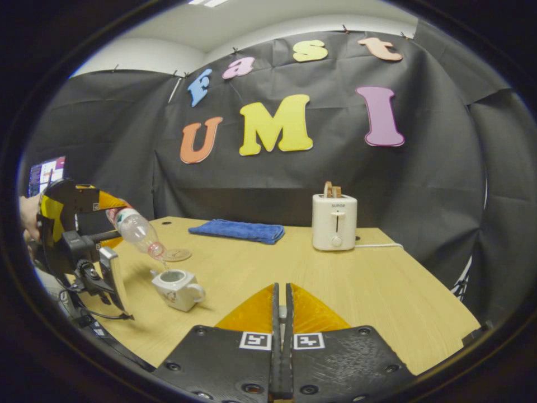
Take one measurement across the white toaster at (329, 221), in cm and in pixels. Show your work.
True span: about 12.2 cm
Endpoints: (312, 221), (356, 223)
Span in pixels = sqrt((356 - 312)^2 + (223 - 221)^2) = 44 px
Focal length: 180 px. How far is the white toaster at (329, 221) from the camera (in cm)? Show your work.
Depth = focal length * true span / span in pixels = 180 * 12.2 / 44 = 49.9 cm
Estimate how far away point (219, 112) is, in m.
0.839
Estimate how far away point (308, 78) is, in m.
0.638
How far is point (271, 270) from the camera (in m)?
0.379
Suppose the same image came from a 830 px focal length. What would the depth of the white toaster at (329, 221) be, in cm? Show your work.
Depth = focal length * true span / span in pixels = 830 * 12.2 / 44 = 230.1 cm
